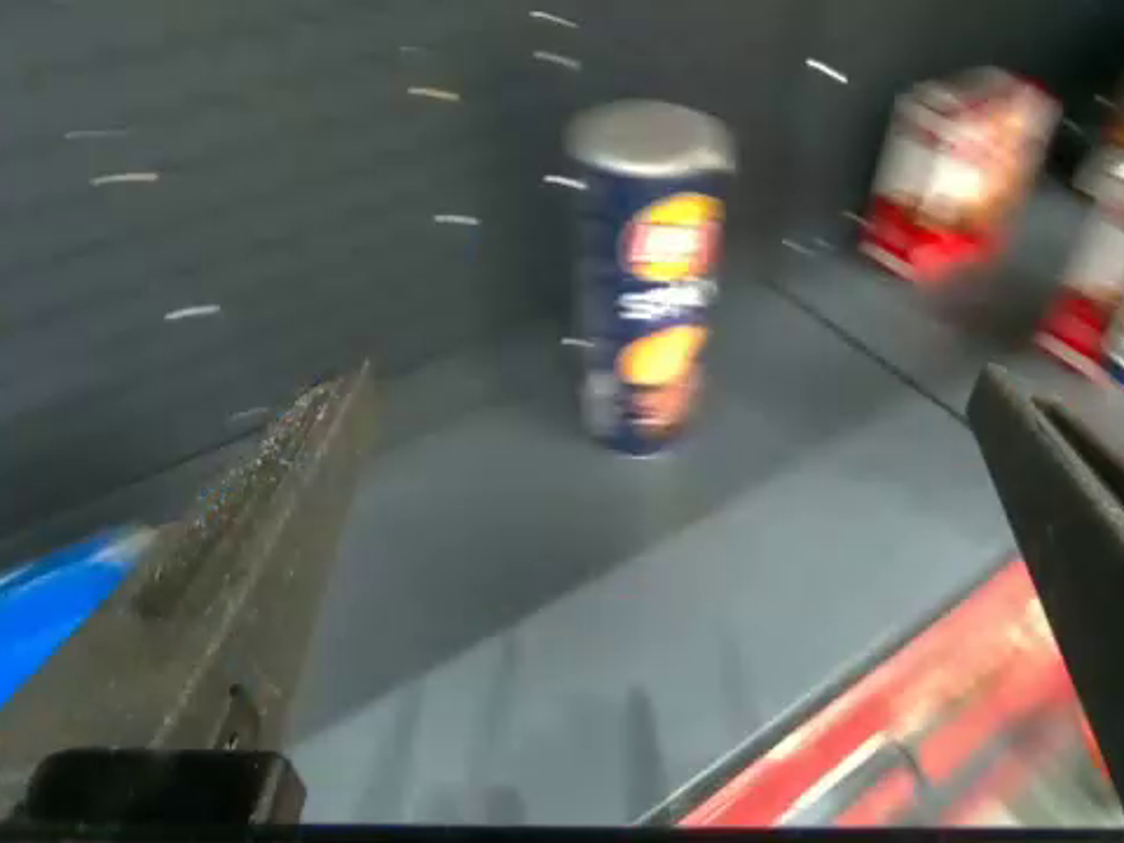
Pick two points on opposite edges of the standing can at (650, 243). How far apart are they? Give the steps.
True span ≈ 20.4 cm
Edge pixels: (650, 101), (650, 453)
Span in the image = 453 - 101 = 352 px
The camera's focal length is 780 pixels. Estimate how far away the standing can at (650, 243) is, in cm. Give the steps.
Depth = focal length × true span / span in the image = 780 × 20.4 / 352 = 45.2 cm
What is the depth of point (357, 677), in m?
0.391
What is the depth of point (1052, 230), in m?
0.675
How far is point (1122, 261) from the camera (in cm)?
51.1
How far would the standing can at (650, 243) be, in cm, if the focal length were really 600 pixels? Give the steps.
Depth = focal length × true span / span in the image = 600 × 20.4 / 352 = 34.8 cm
